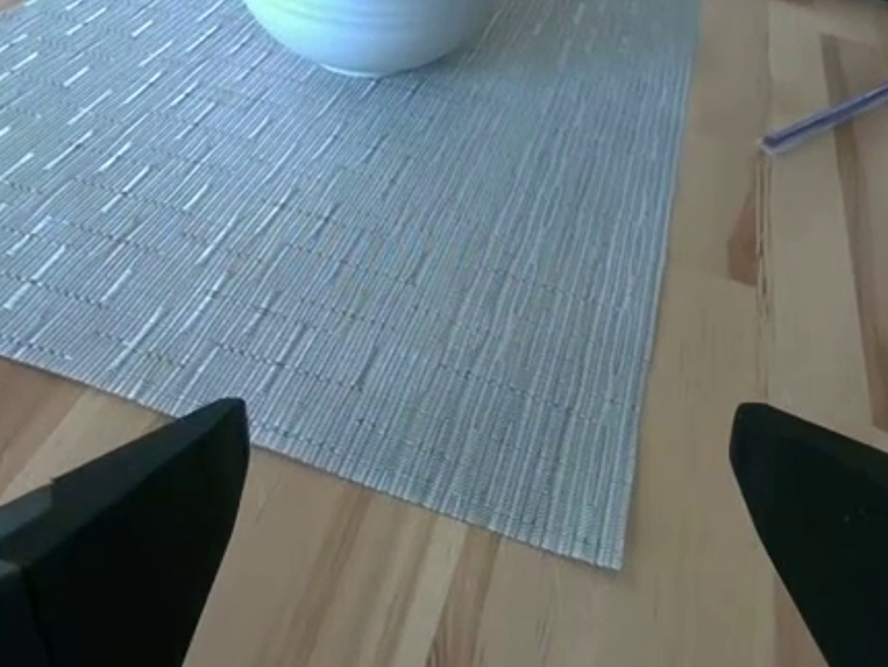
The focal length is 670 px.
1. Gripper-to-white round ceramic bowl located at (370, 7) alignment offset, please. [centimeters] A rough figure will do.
left: 4 centimeters / up: 9 centimeters
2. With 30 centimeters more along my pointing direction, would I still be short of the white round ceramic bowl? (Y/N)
N
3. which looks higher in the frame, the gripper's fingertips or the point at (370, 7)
the point at (370, 7)
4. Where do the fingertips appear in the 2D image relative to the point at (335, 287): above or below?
below
